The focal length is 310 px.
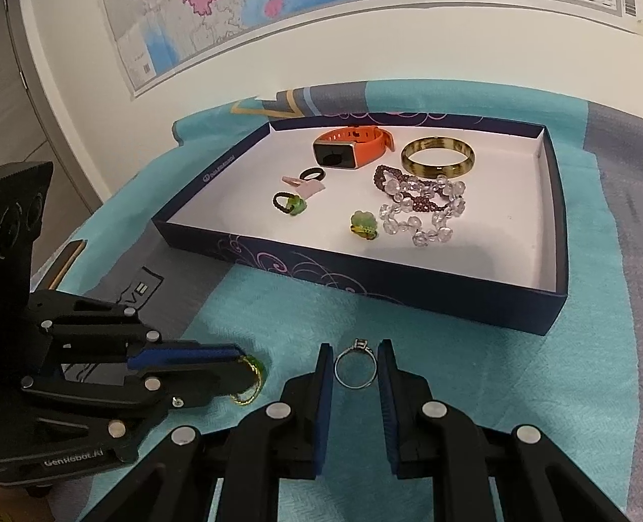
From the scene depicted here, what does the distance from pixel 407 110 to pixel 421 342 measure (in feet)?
0.927

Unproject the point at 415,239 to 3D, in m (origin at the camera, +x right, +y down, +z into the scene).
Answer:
(0.056, -0.013, 0.178)

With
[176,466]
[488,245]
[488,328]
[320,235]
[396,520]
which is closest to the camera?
[176,466]

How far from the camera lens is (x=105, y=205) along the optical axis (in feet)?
1.434

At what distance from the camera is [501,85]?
248mm

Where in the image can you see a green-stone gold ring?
[260, 371]

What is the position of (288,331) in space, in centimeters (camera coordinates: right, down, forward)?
(-1.8, 3.8, 16.2)

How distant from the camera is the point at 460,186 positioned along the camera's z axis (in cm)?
19.0

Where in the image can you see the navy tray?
(550, 209)

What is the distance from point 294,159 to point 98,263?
257mm

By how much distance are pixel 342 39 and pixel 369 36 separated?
0.037 m

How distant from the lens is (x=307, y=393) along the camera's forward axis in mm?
88

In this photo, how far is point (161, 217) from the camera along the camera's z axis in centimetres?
25.2

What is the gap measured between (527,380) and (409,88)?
0.317 meters

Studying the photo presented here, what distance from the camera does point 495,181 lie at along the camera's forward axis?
7.84 inches

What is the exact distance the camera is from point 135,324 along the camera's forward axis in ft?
0.448

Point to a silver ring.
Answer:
(354, 365)

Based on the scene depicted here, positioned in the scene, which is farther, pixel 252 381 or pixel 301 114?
pixel 301 114

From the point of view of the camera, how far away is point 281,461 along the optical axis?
0.213 feet

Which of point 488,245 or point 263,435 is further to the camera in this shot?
point 488,245
